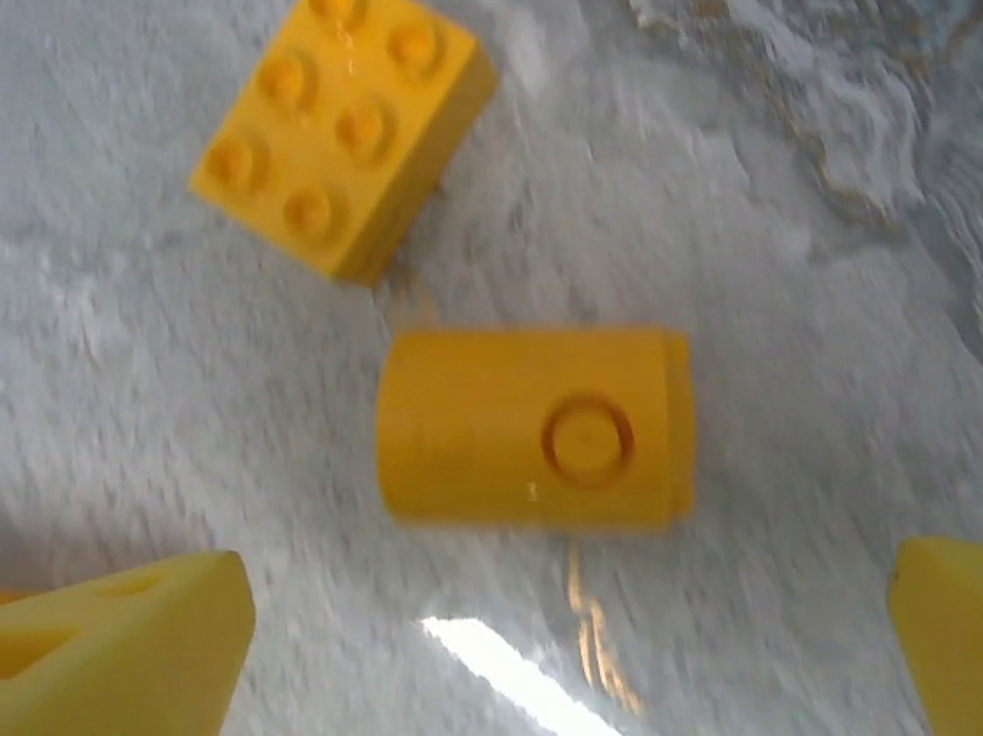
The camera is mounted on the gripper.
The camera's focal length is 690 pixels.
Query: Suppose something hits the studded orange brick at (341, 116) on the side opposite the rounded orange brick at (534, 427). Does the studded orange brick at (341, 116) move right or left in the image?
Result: Right.
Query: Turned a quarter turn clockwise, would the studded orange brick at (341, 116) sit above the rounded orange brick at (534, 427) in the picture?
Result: Yes.
